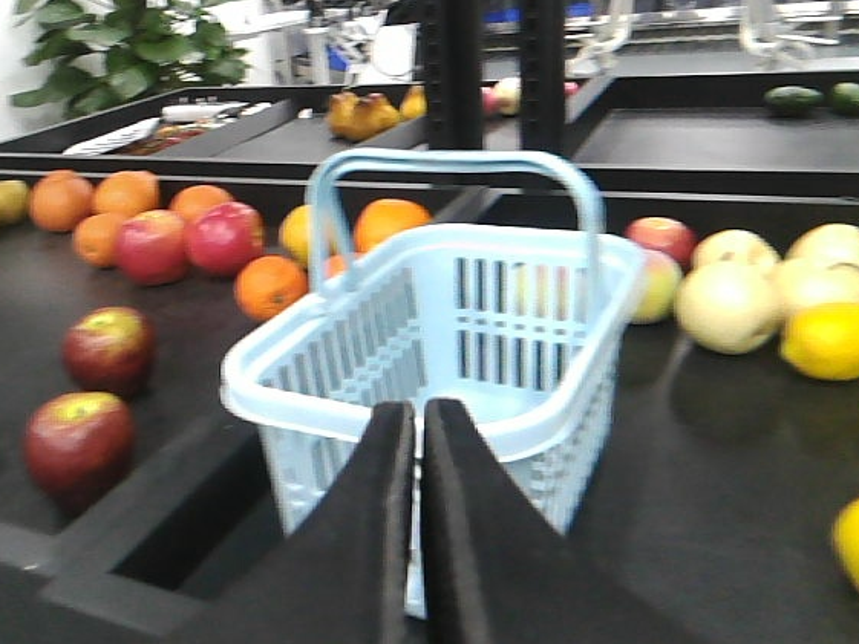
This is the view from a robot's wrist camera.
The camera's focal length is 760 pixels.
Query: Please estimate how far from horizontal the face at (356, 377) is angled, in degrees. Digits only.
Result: 87
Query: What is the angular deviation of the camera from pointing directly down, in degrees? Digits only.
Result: 63
